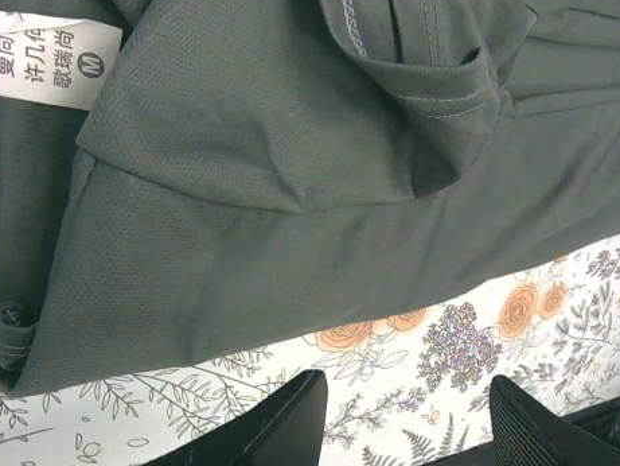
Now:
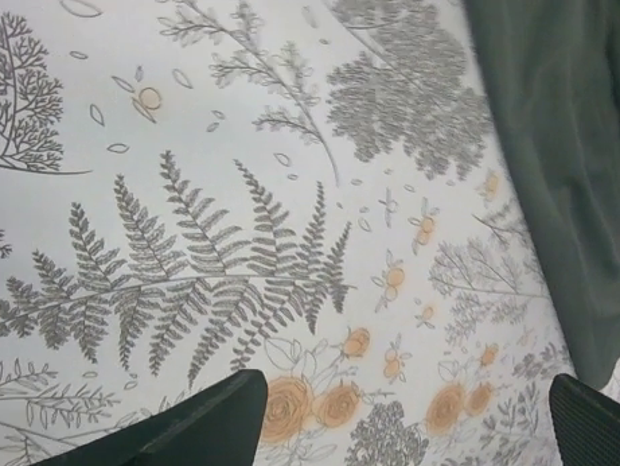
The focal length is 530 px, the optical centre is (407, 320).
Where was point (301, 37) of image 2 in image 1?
out of view
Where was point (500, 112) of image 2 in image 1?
out of view
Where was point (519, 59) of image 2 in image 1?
out of view
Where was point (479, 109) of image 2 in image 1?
out of view
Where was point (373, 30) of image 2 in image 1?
out of view
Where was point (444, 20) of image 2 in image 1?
out of view
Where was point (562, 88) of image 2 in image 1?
out of view
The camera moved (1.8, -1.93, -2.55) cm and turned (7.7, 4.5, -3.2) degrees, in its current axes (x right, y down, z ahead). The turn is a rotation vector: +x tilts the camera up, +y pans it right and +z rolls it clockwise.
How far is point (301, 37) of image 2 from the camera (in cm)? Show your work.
Same point in image 1: out of view, so can't triangulate
Depth by eye ≈ 22.0 cm
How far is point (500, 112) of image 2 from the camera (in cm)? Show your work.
Same point in image 1: out of view, so can't triangulate
Depth by eye ≈ 31.4 cm
